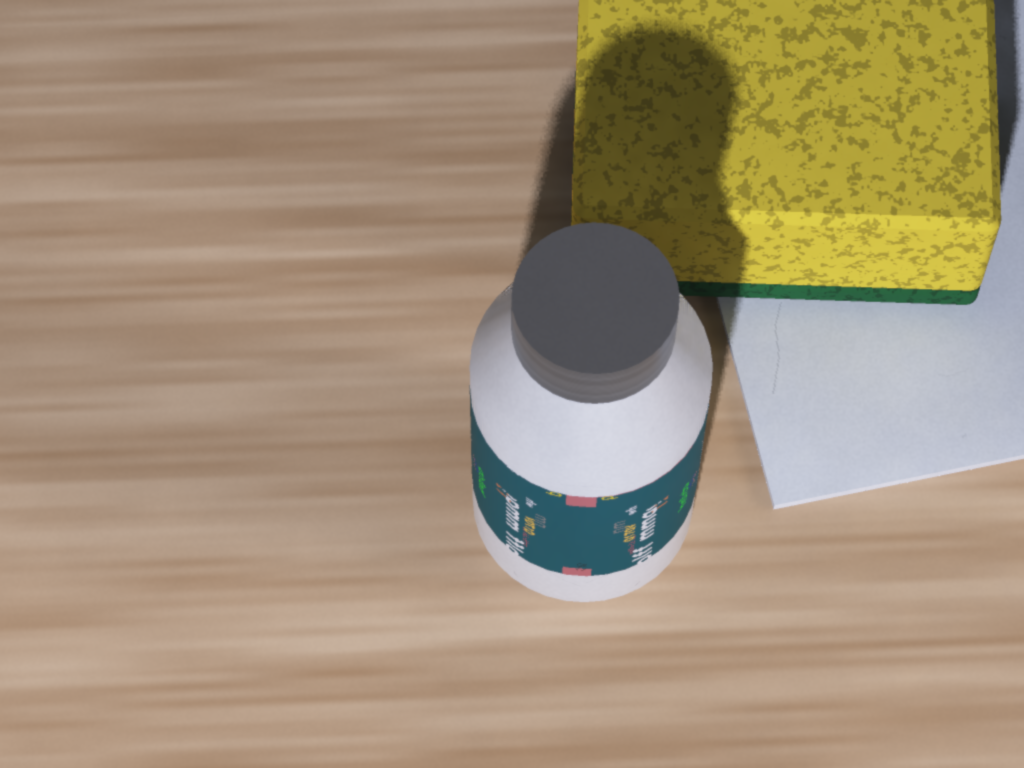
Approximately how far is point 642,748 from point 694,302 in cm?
9.9

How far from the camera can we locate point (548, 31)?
686mm

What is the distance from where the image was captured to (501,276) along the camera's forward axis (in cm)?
66.1

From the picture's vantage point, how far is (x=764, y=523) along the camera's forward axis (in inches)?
25.11

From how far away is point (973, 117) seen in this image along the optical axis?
632 mm

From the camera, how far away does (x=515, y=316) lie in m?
0.552

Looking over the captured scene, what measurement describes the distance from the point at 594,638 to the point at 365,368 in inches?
3.01

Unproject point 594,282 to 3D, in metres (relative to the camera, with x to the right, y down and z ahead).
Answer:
(0.015, -0.018, 0.555)

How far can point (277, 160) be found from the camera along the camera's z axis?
67.2 cm

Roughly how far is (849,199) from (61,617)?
0.591ft

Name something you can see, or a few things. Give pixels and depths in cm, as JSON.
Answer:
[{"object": "bottle", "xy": [588, 415], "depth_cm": 56.2}]

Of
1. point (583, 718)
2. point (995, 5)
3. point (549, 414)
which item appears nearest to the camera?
point (549, 414)

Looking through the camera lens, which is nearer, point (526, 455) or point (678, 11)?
point (526, 455)

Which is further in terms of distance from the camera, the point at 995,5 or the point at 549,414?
the point at 995,5

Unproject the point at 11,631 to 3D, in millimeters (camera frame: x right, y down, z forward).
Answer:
(-101, 50, 628)

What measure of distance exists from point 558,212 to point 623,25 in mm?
47

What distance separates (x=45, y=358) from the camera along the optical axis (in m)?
0.653

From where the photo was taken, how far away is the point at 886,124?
2.073 feet
